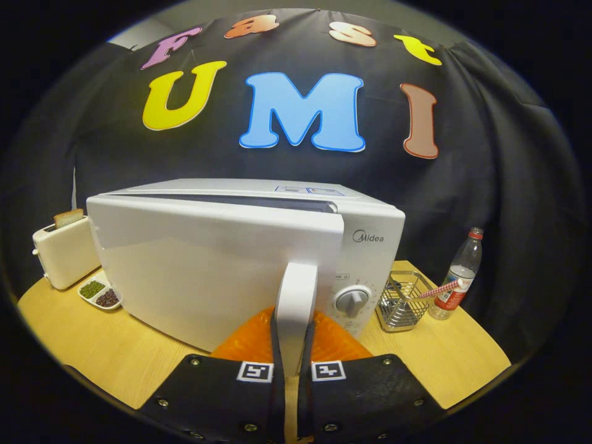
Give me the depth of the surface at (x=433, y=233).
The camera is 537 mm from the surface at (x=433, y=233).
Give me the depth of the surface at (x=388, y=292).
The camera is 334 mm from the surface at (x=388, y=292).
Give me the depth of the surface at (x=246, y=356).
The camera is 76 mm from the surface at (x=246, y=356).
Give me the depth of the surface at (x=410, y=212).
The camera is 535 mm from the surface at (x=410, y=212).
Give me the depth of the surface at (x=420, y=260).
The camera is 567 mm from the surface at (x=420, y=260).
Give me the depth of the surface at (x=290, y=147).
The camera is 521 mm from the surface at (x=290, y=147).
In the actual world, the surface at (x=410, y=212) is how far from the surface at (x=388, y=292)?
Approximately 320 mm.
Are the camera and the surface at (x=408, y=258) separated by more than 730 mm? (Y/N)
N
